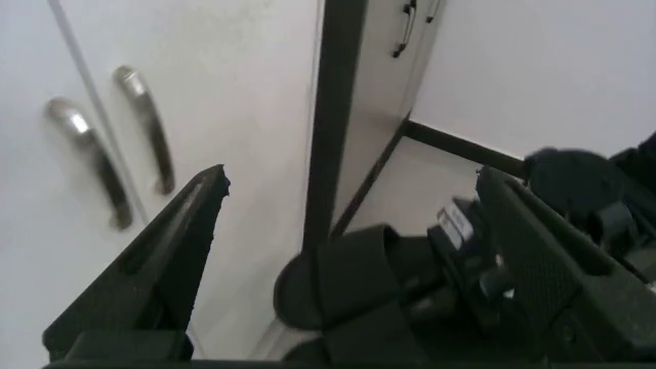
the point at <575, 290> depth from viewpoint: 7.6 cm.
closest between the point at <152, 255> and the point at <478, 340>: The point at <152, 255>.
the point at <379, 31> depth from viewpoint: 54.6 cm.
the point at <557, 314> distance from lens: 8.1 cm.
